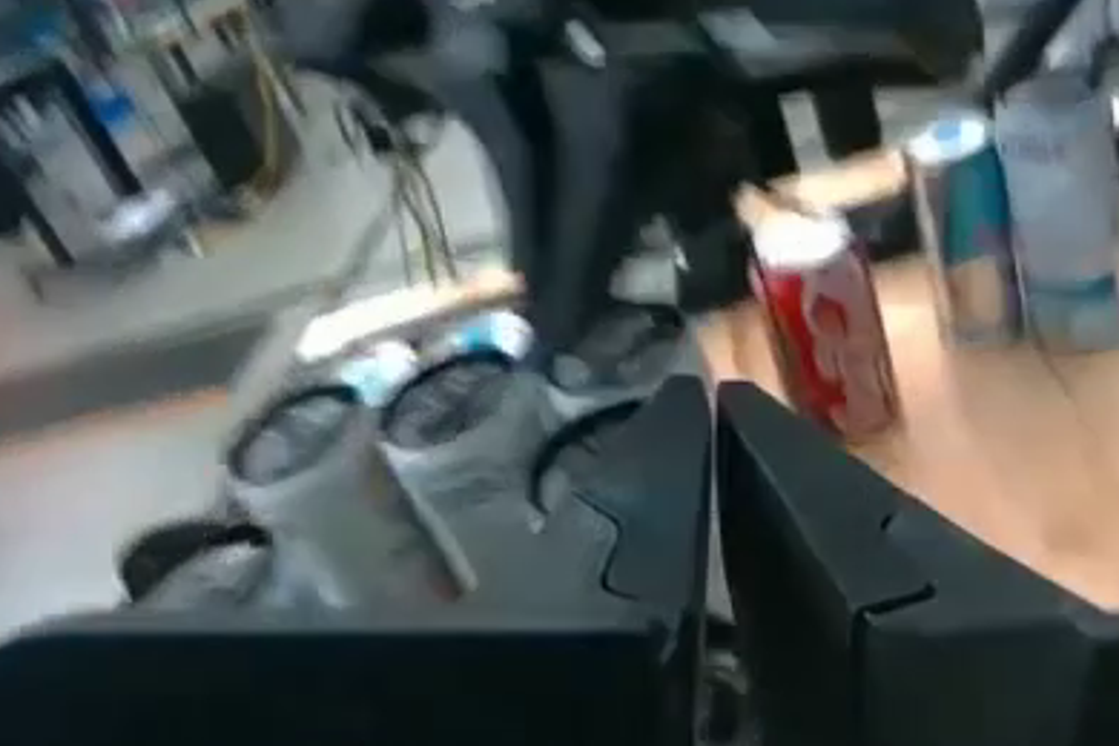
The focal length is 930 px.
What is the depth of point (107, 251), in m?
3.970
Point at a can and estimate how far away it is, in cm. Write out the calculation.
Pixel: (951, 159)
Opposite edges: (944, 116), (985, 342)
Size in pixels = sqrt((985 - 944)**2 + (342 - 116)**2) = 230 px
True size ~ 13.9 cm
Distance = focal length * true size / size in pixels = 930 * 13.9 / 230 = 56.2 cm
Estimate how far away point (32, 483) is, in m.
2.648
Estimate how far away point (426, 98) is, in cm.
29.9
